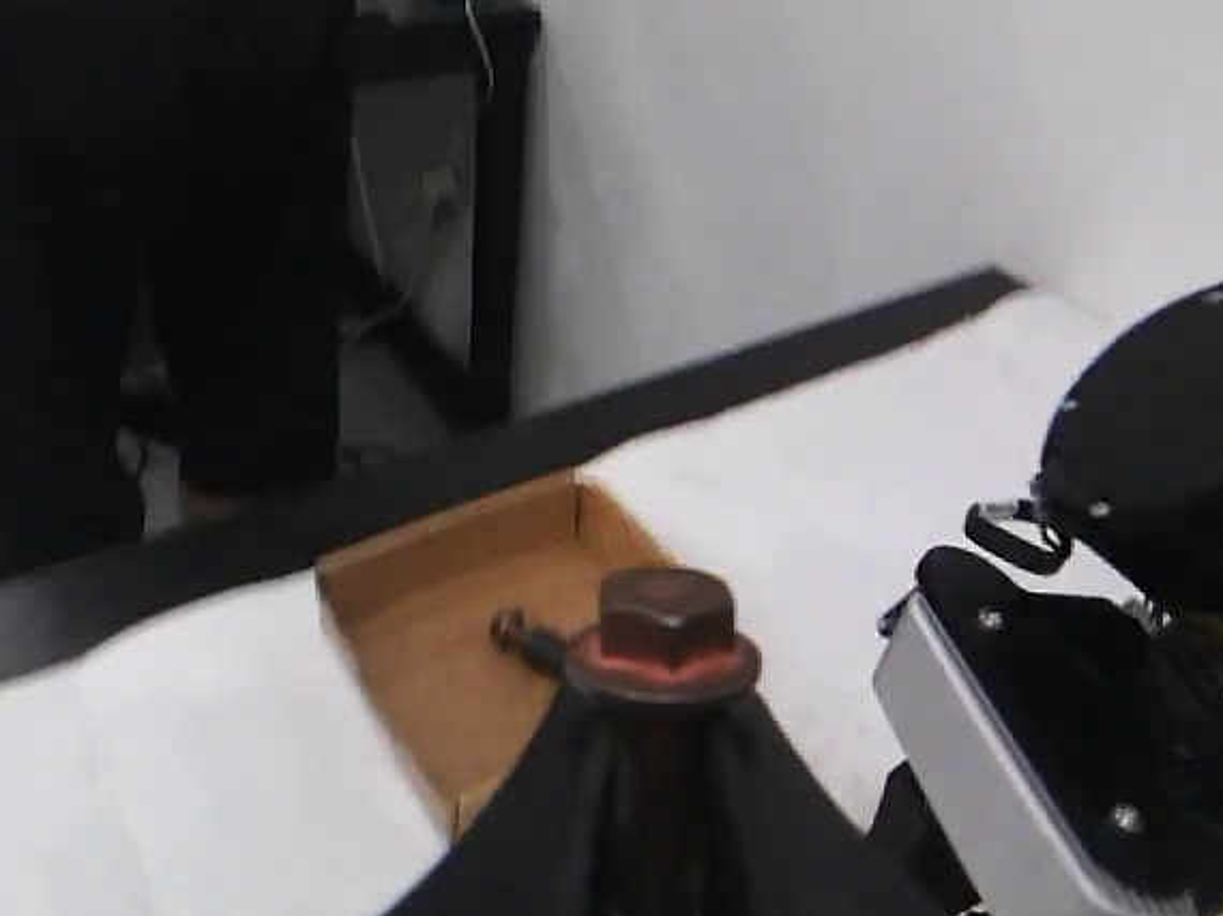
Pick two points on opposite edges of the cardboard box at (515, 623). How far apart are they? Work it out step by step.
Physical span ≈ 16.2 cm
Endpoints: (374, 707), (653, 543)
Apparent span = √((653 − 374)² + (707 − 543)²) = 324 px
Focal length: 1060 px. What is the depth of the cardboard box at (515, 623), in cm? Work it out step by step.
Depth = focal length × physical span / apparent span = 1060 × 16.2 / 324 = 53.0 cm
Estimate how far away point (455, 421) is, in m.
1.991
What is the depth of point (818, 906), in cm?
7.4
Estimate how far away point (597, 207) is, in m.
1.463
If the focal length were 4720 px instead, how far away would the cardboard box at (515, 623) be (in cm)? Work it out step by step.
Depth = focal length × physical span / apparent span = 4720 × 16.2 / 324 = 236.0 cm
